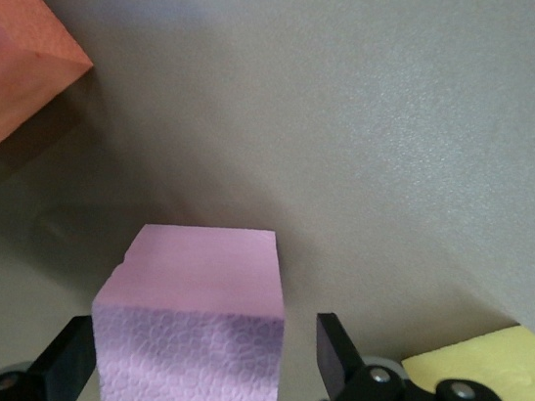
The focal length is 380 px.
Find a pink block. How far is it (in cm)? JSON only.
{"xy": [188, 312], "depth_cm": 11.3}
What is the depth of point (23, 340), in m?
0.192
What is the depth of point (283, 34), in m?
0.149
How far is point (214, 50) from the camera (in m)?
0.152
